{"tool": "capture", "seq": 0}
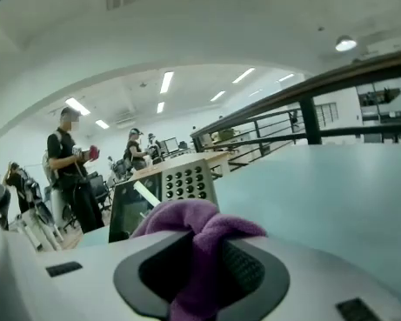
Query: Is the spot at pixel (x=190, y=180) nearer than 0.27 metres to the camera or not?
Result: Yes.
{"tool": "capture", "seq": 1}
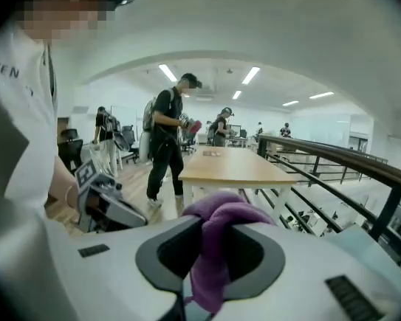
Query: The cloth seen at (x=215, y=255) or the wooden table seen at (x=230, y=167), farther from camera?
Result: wooden table
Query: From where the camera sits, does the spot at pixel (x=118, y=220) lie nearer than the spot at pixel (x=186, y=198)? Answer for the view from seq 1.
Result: Yes.
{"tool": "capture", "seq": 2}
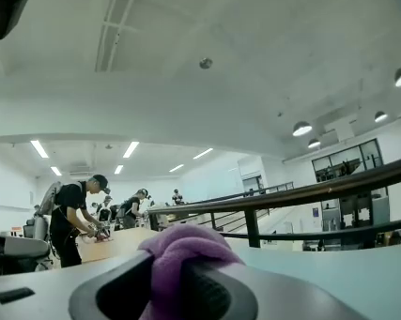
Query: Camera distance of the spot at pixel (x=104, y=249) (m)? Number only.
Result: 0.829
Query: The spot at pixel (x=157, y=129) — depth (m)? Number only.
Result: 2.402
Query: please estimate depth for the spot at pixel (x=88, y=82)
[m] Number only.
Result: 1.747
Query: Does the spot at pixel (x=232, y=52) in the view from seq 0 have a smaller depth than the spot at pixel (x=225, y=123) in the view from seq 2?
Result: Yes.
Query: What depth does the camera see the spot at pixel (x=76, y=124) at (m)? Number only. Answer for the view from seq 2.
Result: 1.496
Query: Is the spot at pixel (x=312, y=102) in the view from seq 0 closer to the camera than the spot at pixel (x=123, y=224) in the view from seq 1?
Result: No.
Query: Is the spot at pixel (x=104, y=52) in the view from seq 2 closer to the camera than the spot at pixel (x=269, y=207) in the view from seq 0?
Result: No.
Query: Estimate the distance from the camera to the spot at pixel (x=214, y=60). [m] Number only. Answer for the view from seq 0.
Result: 1.995
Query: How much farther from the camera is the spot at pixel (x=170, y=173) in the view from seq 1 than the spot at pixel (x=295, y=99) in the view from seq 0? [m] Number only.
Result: 2.134
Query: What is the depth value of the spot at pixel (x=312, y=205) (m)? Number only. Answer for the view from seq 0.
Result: 0.156
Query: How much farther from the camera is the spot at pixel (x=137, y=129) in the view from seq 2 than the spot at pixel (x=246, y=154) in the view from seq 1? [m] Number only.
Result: 0.808
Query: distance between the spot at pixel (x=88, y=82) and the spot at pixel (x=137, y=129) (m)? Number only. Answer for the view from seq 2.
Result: 1.200
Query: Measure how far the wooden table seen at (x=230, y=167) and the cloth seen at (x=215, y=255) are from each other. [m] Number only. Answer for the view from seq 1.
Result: 0.793
